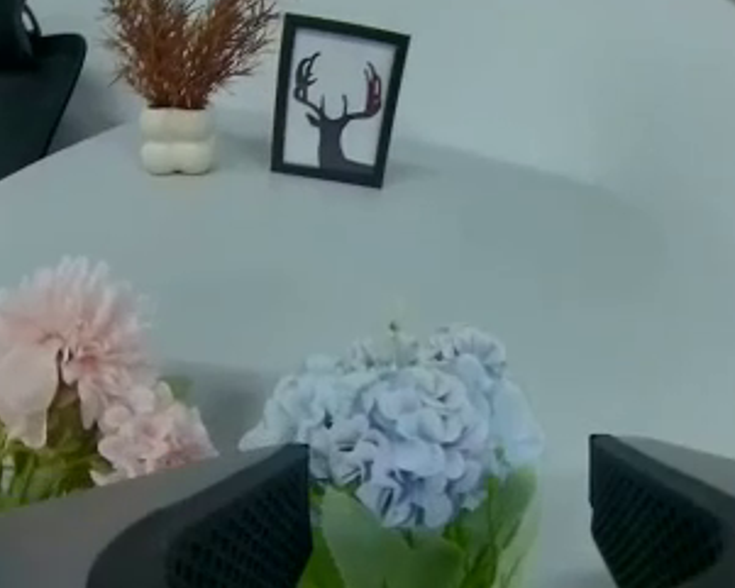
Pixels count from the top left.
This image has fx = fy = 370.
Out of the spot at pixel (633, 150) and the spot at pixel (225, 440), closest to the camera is the spot at pixel (225, 440).
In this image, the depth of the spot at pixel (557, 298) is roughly 32.8 centimetres.
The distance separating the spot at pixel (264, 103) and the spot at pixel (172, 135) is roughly 34.1 centimetres.
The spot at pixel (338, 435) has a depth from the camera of 9.5 centimetres.
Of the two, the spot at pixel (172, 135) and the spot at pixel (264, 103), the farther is the spot at pixel (264, 103).
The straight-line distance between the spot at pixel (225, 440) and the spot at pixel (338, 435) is 11.3 centimetres.
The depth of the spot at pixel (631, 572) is 5.5 centimetres.
